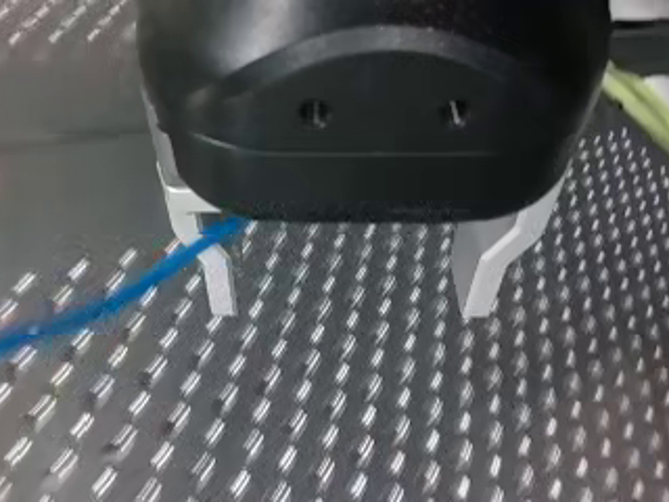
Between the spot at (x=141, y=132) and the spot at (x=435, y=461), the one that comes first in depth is the spot at (x=435, y=461).
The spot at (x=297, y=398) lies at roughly 0.244 meters from the camera.
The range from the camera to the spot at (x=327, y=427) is 0.241 meters.
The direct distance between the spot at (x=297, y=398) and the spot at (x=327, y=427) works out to 0.016 meters.
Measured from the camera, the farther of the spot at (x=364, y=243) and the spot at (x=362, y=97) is the spot at (x=364, y=243).
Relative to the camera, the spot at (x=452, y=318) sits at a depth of 0.303 meters.
